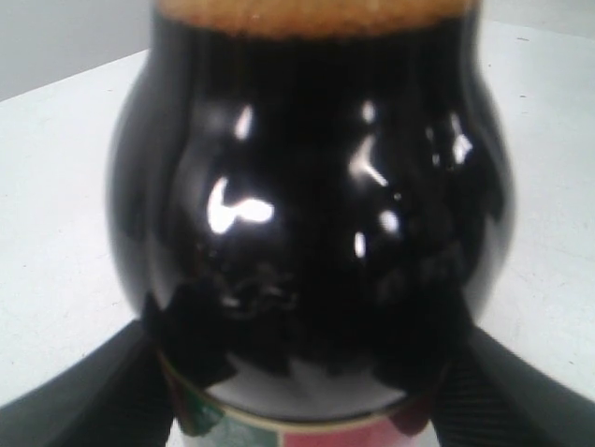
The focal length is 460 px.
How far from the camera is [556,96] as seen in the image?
44.9cm

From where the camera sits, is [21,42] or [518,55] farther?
[518,55]

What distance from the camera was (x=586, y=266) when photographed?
0.896ft

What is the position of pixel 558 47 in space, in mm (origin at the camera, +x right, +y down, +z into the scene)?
(316, -214, 557)

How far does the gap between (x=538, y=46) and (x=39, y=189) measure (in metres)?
0.566

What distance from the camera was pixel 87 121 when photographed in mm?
444

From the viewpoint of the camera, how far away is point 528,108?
433mm

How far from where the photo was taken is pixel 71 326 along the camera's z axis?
0.839 feet

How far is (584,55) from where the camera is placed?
531 mm

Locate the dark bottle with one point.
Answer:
(311, 214)

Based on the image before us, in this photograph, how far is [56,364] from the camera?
238 mm

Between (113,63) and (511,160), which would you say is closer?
(511,160)

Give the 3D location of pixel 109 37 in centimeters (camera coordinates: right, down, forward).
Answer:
(-21.7, -21.4, 52.8)

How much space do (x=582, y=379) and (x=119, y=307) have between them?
238 mm

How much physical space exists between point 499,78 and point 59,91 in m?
0.471

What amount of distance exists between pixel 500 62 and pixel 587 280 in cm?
34.5

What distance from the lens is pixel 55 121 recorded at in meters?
0.445

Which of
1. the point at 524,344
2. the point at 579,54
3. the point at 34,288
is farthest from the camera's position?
the point at 579,54
